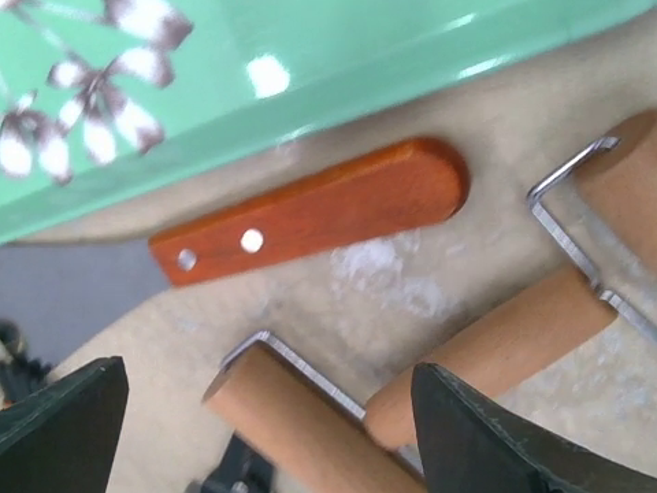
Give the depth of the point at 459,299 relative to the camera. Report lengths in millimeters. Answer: 203 mm
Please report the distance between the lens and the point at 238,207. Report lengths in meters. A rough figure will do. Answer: 0.19 m
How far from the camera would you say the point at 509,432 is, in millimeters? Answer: 98 mm
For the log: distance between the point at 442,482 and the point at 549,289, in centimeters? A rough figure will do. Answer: 8 cm
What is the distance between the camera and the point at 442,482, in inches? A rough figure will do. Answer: 5 in
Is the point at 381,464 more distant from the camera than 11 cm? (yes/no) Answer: Yes
